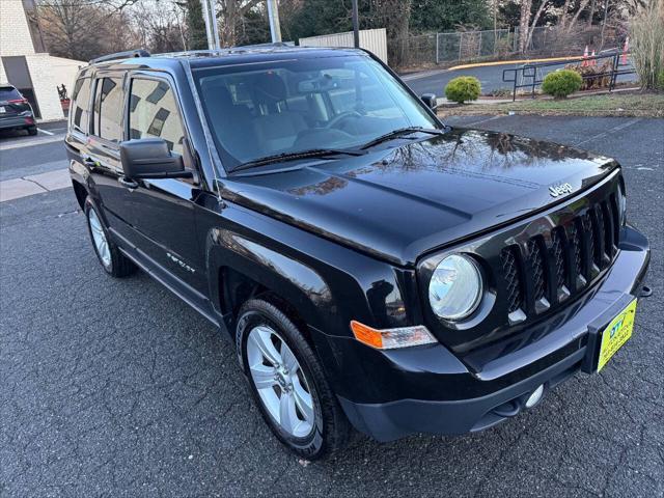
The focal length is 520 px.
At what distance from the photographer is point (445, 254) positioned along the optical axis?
1.86 meters

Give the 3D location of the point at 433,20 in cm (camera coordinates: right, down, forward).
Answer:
(670, -1515, 3428)

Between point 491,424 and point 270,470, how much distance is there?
3.64 ft

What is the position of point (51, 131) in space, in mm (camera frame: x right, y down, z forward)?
(-10114, -4244, 18656)

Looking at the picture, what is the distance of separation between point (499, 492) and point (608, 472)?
0.50 metres

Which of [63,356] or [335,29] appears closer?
[63,356]

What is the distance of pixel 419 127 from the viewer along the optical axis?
335 cm

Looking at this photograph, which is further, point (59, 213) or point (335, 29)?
point (335, 29)

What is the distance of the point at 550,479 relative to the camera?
2.29 m

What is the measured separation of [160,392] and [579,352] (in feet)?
7.73

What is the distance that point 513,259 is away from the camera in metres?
2.02

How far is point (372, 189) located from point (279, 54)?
1562 mm

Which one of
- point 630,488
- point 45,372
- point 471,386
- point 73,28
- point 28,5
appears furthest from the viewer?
point 73,28

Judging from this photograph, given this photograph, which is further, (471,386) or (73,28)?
(73,28)

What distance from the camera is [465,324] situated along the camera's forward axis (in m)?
1.92

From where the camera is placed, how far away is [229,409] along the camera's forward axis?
2.95 m

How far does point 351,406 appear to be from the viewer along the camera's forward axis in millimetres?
2033

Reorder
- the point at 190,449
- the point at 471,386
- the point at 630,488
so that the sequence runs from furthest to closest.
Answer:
the point at 190,449
the point at 630,488
the point at 471,386

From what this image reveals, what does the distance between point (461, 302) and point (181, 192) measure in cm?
173

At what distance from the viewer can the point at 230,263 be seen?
254 centimetres

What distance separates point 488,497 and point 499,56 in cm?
3614

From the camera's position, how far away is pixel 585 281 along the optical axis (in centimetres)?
229

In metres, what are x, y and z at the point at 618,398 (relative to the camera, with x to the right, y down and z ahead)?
(1.51, 0.79, 2.72)
